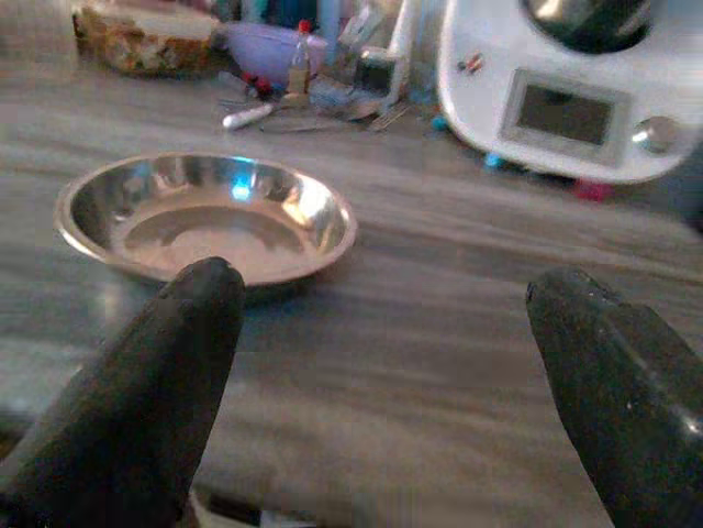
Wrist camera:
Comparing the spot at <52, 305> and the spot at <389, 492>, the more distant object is the spot at <52, 305>.
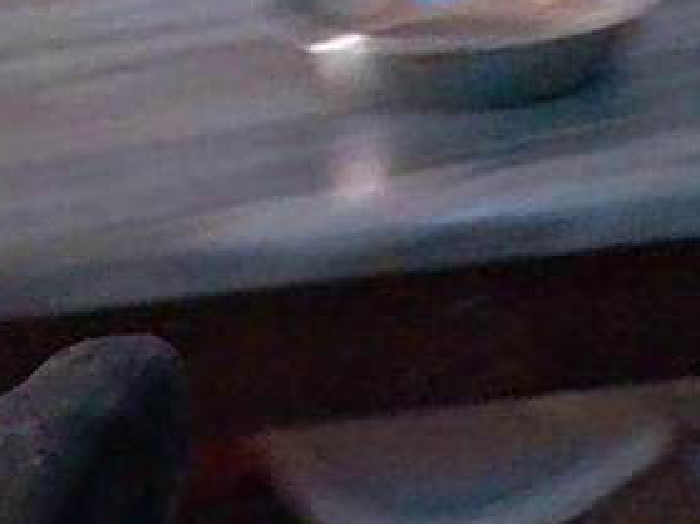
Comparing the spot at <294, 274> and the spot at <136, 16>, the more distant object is the spot at <136, 16>.
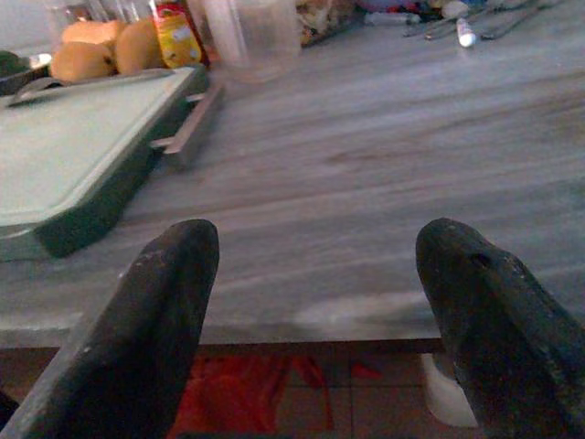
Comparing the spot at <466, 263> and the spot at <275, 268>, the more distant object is the spot at <275, 268>.
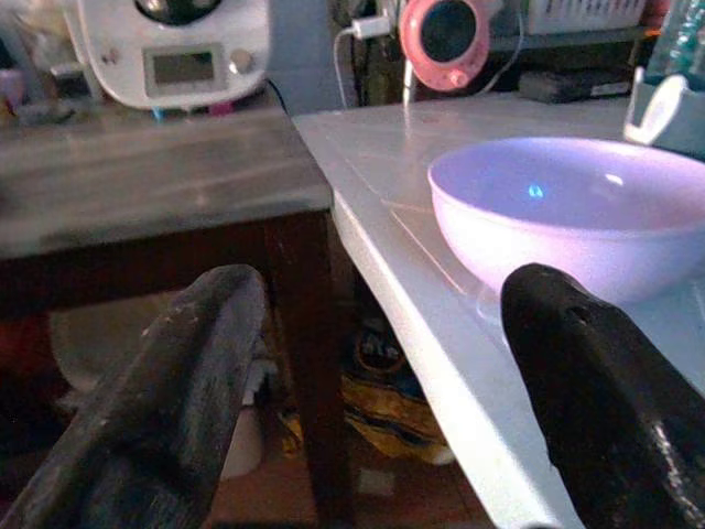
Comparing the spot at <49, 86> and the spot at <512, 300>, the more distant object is the spot at <49, 86>.
